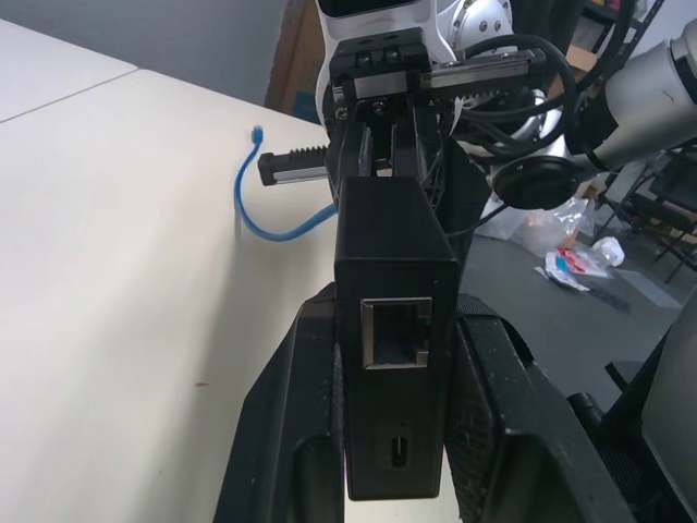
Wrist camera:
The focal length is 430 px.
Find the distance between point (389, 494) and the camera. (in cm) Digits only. 8.6
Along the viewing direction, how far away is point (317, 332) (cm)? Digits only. 7.1
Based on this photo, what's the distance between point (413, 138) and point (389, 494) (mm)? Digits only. 110
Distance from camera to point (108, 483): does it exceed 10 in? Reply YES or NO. NO
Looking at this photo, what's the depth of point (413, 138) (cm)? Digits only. 14.9
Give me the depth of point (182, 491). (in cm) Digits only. 16.7
